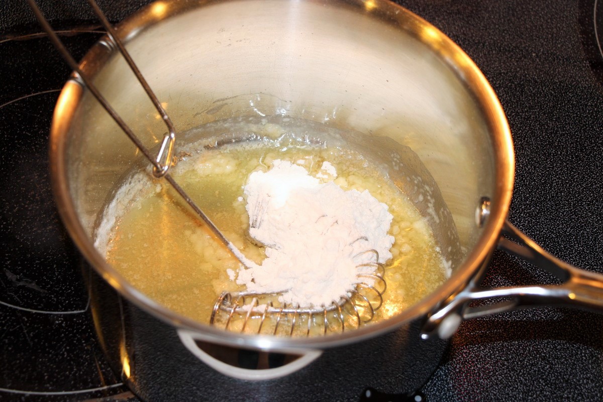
The spot at [64, 109] vs the spot at [13, 25], which is nearer the lens?
spot at [64, 109]
Does the whisk head fall at a range of less than 300 millimeters from the camera?
no
How far away from the viewer does the white flour pile sit? I need it in millimetres. Leave out the unit.
419
depth of the spot at [3, 66]
I need it in millimetres. Leave out the unit.
458
What's the depth of the spot at [310, 36] in this frame? I need it in millimetres. Leave out the unit.
429
What is the Euclidean distance between the white flour pile seen at [311, 233] and the whisk head seen at [302, 316]? I need it in millimetres. Leave out the unit.
42
